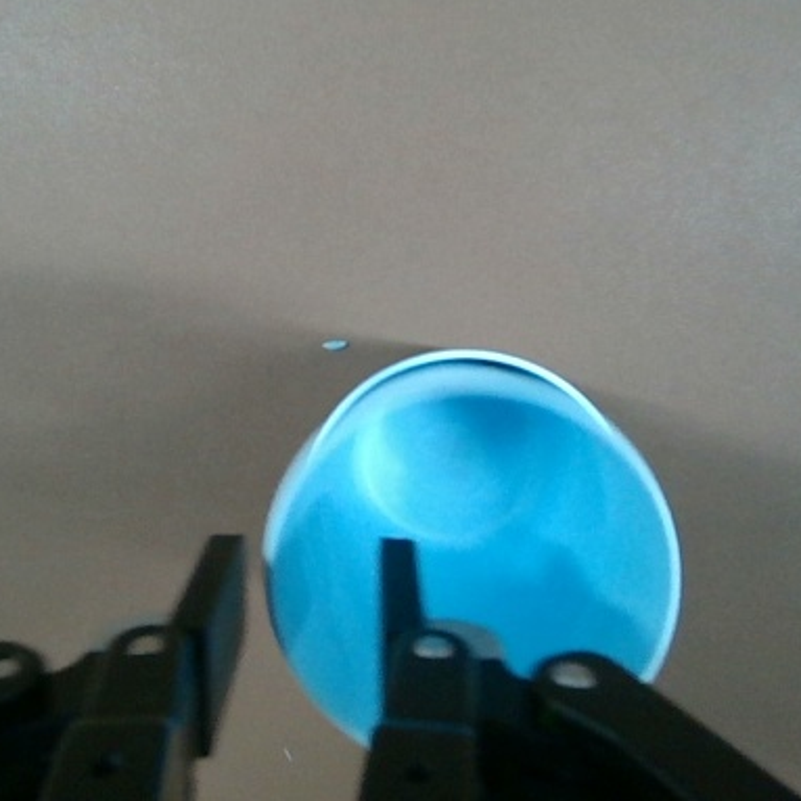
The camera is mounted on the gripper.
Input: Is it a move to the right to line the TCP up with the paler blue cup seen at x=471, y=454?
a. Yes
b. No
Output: a
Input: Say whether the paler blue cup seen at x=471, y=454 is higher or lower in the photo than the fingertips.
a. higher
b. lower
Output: a
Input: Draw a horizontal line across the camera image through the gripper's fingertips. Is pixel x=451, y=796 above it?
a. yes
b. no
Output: b
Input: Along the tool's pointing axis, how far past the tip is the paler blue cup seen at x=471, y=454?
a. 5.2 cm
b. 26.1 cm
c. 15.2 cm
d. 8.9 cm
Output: d
